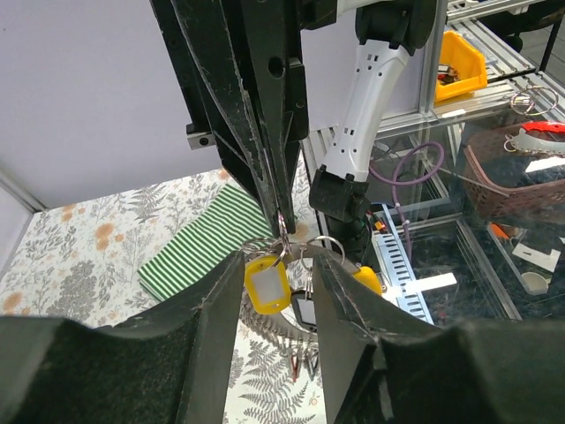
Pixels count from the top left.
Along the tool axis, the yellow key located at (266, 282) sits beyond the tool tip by 0.5 centimetres.
